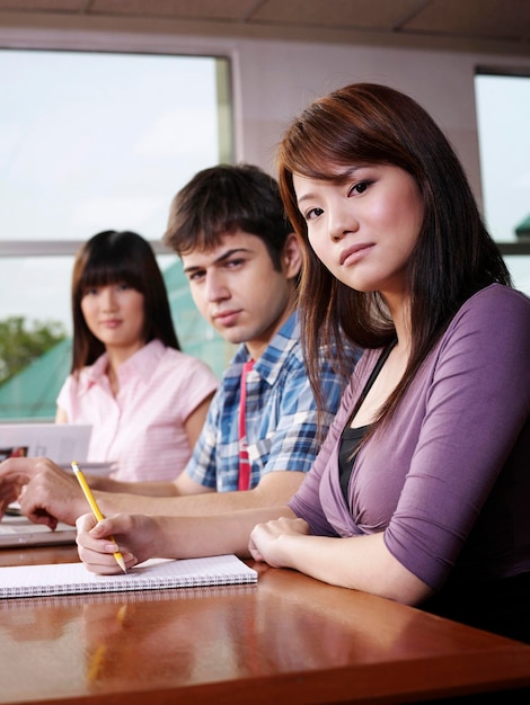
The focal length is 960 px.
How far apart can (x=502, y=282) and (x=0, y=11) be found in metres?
3.51

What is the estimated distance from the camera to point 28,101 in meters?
4.24

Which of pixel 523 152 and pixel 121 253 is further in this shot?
pixel 523 152

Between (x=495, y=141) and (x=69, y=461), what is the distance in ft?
10.9

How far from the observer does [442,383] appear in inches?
41.7

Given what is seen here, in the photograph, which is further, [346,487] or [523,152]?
[523,152]

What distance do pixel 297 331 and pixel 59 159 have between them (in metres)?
2.64

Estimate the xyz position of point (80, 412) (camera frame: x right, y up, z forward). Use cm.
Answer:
(-57, -19, 296)

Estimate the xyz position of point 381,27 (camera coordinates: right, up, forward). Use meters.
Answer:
(0.55, 1.54, 4.53)

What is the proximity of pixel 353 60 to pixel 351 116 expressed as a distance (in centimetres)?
351

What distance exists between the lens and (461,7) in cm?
431

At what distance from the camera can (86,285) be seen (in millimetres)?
2961

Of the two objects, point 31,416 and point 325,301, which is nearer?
point 325,301

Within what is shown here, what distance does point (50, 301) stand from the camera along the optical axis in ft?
13.7

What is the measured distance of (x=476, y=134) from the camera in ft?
15.4

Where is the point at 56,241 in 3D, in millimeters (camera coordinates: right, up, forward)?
(-910, 486, 4184)

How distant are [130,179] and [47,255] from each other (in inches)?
20.1

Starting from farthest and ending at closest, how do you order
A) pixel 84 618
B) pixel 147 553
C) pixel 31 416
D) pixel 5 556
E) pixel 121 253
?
1. pixel 31 416
2. pixel 121 253
3. pixel 5 556
4. pixel 147 553
5. pixel 84 618

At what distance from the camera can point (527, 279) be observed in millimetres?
4695

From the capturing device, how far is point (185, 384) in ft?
9.00

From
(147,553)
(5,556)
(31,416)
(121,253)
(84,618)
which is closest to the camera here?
(84,618)

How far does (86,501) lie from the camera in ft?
4.91

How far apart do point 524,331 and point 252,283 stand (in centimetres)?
100
